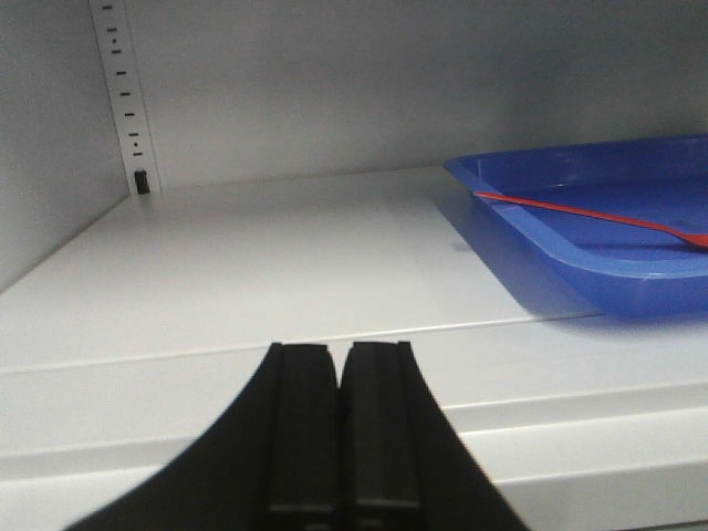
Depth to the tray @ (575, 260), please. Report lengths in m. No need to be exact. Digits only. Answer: 0.23
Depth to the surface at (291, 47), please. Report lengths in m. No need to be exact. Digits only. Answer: 0.54
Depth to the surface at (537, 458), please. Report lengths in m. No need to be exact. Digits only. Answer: 0.17
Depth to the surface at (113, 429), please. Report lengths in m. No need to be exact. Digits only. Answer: 0.19
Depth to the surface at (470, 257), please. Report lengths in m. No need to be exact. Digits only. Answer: 0.32
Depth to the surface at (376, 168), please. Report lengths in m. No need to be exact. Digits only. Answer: 0.58
